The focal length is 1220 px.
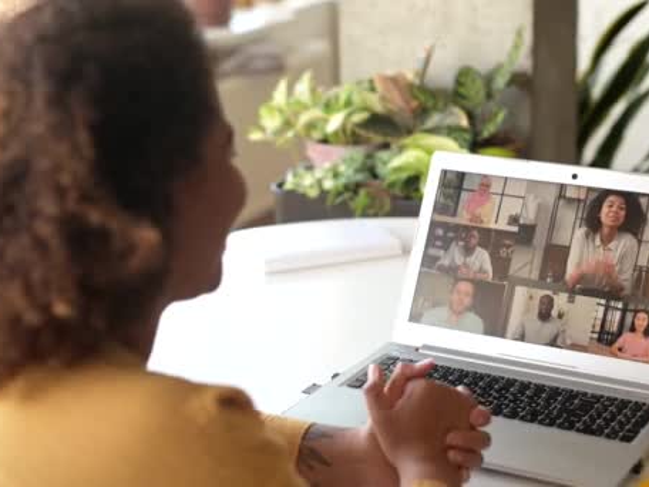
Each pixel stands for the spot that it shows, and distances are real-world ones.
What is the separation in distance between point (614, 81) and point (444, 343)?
2037mm

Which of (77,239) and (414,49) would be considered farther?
(414,49)

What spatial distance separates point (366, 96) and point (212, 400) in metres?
1.86

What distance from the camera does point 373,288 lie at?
1.84 meters

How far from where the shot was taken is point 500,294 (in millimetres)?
1497

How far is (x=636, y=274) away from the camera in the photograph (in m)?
1.43

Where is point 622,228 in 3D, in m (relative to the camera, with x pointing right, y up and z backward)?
(0.35, 0.02, -1.45)

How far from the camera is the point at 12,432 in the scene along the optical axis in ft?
2.90

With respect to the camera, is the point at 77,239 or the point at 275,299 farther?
the point at 275,299

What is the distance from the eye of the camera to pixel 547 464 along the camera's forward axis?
124cm

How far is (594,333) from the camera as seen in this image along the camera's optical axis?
1.45 meters

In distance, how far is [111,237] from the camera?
0.83 metres

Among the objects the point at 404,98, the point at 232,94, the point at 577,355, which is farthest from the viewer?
the point at 232,94

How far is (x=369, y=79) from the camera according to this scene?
291cm

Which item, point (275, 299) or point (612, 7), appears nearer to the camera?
point (275, 299)

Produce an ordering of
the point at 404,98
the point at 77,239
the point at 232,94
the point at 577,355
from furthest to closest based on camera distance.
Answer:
the point at 232,94, the point at 404,98, the point at 577,355, the point at 77,239

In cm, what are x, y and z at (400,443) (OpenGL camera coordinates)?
(7, -19, -118)

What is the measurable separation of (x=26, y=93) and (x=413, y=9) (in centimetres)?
220

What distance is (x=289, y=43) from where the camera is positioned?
15.5 feet

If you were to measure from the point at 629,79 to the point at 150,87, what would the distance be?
2.73 meters

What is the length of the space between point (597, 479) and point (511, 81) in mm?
1743

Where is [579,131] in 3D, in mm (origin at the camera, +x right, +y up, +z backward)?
(707, 309, -3367)

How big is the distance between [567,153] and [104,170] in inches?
88.4
